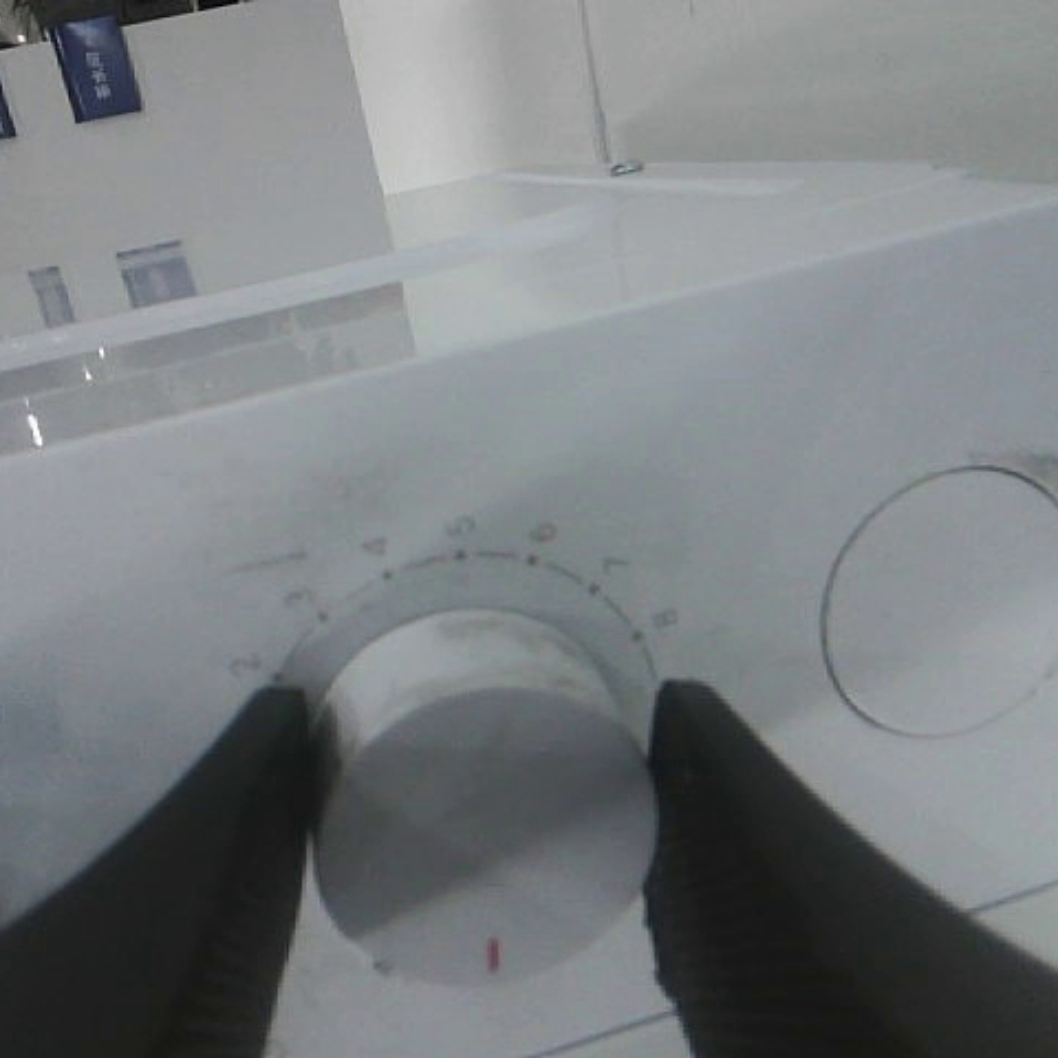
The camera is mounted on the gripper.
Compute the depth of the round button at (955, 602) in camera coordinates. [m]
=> It's roughly 0.138 m from the lens.
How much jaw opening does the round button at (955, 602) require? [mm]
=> Something like 35 mm.
